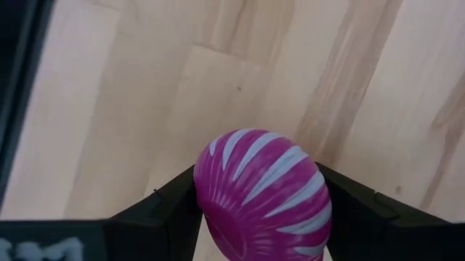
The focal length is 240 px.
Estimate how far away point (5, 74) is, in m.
0.147
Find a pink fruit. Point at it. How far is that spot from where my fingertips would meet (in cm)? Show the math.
Where the fingertips would meet: pixel (255, 171), depth ≈ 10.9 cm
Pink fruit: pixel (264, 200), depth ≈ 6.9 cm
Ahead = object depth − fingertip depth = 6.9 − 10.9 = -4.0 cm
Right of the fingertips ≈ -0.1 cm
Down from the fingertips ≈ 0.2 cm
Distance = √(ahead² + right² + down²) = √((-4.0)² + (-0.1)² + 0.2²) = 4.0 cm
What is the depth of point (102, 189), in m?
0.141
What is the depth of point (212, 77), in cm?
12.7
